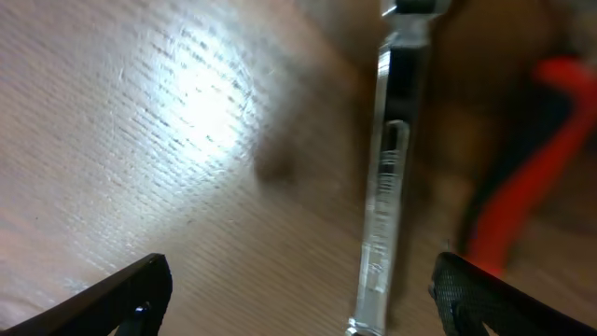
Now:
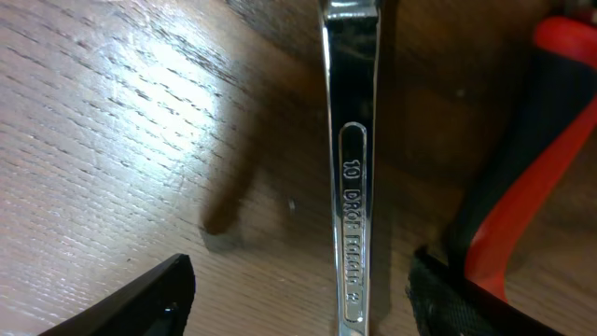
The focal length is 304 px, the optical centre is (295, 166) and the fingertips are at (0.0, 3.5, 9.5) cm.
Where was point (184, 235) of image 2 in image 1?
[239, 184]
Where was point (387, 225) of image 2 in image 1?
[411, 210]
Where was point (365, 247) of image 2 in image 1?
[392, 224]
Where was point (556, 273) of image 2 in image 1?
[552, 271]
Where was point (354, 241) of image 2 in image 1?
[383, 217]
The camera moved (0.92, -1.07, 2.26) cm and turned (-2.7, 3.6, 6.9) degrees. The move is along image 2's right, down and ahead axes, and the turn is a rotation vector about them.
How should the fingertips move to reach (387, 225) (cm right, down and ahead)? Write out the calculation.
Same point in image 1: (411, 210)
Lens distortion: small
Corrected for the turn = (411, 210) rotated by (2.7, -3.6, -6.9) degrees = (393, 182)
Parallax in y = 182 - 225 = -43 px
Pixels from centre = 182 - 166 = 16 px
Depth = (focal length × move down - pixels from centre × move ahead) / parallax = (304 × (-1.07) - 16 × 2.26) / (-43) = (-325.28 - 36.16) / (-43) = -361.44 / (-43) = 8.4 cm
Right of the camera = (x - centre x) × depth / focal length = (387 - 295) × 8.4 / 304 = 2.5 cm
Down from the camera = (y - centre y) × depth / focal length = (225 - 166) × 8.4 / 304 = 1.6 cm
From the fingertips = (right, down, depth) - fingertips = (2.5, 1.6, 8.4) - (0.0, 3.5, 9.5) = (2.5, -1.9, -1.1) cm
Is that point where the fingertips would close? no
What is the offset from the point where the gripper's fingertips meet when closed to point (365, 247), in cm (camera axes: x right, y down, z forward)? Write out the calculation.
Same point in image 1: (392, 224)
Lens distortion: small
Corrected for the turn = (392, 224) rotated by (2.7, -3.6, -6.9) degrees = (376, 198)
Parallax in y = 198 - 247 = -49 px
Pixels from centre = 198 - 166 = 32 px
Depth = (focal length × move down - pixels from centre × move ahead) / parallax = (304 × (-1.07) - 32 × 2.26) / (-49) = (-325.28 - 72.32) / (-49) = -397.6 / (-49) = 8.1 cm
Right of the camera = (x - centre x) × depth / focal length = (365 - 295) × 8.1 / 304 = 1.9 cm
Down from the camera = (y - centre y) × depth / focal length = (247 - 166) × 8.1 / 304 = 2.2 cm
From the fingertips = (right, down, depth) - fingertips = (1.9, 2.2, 8.1) - (0.0, 3.5, 9.5) = (1.9, -1.3, -1.4) cm
Is that point where the fingertips would close? maybe
